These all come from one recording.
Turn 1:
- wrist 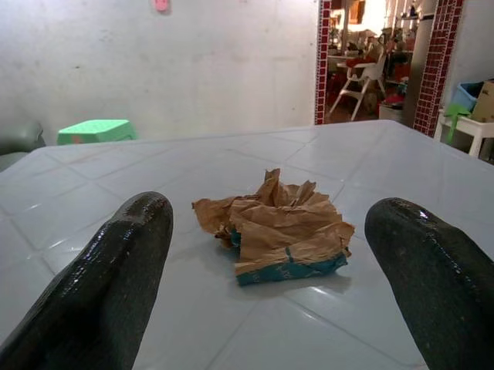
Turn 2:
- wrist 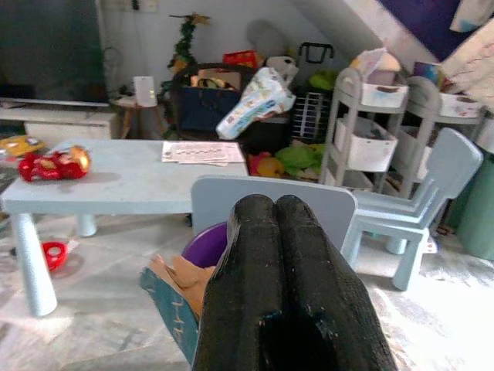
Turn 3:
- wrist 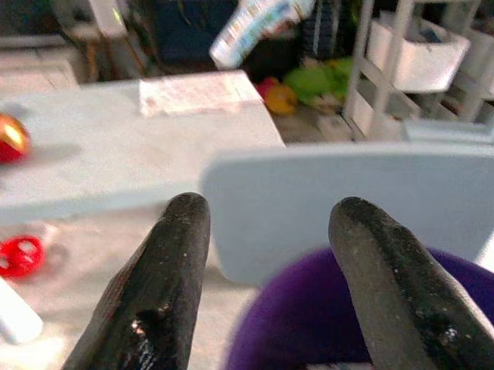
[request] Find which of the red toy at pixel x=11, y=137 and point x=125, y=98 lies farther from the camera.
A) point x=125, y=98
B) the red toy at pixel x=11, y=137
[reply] A)
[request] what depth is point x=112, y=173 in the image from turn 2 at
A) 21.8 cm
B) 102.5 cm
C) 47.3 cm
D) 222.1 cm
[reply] B)
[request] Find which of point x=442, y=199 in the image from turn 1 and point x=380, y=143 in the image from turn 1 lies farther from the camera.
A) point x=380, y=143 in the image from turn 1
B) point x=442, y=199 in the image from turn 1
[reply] A)
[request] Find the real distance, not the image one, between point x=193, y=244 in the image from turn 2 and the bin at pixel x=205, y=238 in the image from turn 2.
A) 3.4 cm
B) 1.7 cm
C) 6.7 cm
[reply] A)
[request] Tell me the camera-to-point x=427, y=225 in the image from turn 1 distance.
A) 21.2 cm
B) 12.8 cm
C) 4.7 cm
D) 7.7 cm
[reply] D)
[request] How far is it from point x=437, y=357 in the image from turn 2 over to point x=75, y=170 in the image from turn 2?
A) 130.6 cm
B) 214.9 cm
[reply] A)
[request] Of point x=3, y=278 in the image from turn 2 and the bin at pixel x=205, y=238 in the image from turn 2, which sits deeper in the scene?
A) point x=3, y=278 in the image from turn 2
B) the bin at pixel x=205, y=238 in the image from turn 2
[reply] A)
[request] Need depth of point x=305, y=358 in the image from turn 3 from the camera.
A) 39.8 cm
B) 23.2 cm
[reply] A)
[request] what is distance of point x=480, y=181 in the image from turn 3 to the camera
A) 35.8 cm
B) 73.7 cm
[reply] A)
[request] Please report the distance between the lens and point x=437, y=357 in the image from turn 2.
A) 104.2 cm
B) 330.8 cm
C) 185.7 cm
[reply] A)
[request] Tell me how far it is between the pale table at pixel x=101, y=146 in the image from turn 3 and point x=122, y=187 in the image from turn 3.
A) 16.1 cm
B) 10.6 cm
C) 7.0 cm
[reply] A)
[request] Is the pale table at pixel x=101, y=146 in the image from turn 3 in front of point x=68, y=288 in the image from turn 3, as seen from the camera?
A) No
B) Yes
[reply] B)
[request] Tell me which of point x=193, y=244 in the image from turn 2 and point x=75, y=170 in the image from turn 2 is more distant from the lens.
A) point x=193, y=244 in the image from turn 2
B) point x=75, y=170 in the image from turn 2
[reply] B)
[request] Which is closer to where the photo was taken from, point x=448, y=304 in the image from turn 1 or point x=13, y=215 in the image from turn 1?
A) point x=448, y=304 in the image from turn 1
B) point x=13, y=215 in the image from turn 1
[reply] A)
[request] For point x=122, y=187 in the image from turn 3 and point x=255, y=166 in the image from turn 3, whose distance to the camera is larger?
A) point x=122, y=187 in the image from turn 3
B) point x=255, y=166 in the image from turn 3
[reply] A)
